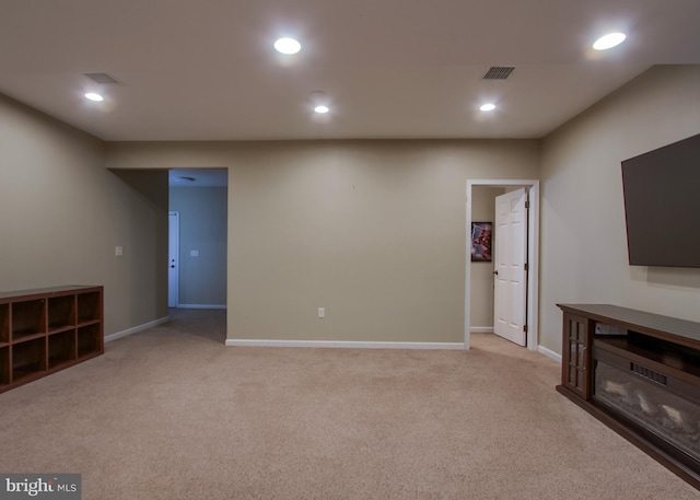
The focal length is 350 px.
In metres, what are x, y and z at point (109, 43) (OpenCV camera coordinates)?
(-1.40, -1.20, 2.04)

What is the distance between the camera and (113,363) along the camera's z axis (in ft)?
12.0

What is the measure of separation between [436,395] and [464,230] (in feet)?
7.08

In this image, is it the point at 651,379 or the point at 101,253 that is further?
the point at 101,253

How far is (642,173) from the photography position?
2557mm

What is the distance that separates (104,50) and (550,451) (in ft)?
11.8

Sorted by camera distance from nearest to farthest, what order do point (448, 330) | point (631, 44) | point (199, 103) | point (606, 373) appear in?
point (631, 44), point (606, 373), point (199, 103), point (448, 330)

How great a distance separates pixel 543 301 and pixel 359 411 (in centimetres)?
281

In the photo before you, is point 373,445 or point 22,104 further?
point 22,104

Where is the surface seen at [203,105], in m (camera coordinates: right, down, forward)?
(-1.40, -1.39, 3.36)

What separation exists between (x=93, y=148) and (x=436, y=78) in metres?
4.18

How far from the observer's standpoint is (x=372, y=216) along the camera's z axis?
441 centimetres

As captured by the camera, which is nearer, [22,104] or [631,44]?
[631,44]

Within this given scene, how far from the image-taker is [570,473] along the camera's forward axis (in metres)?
1.88

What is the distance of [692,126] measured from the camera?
7.64ft

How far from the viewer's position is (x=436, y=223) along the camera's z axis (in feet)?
14.3

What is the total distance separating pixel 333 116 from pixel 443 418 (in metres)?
2.94

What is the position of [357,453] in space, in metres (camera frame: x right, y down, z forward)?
(0.04, 1.19, 2.04)

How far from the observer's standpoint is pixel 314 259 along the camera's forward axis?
4.43 meters

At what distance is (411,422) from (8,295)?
3.48 m

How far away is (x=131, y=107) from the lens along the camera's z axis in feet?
11.3

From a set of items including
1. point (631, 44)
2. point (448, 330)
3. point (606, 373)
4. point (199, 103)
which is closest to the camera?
point (631, 44)

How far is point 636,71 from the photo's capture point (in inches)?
105
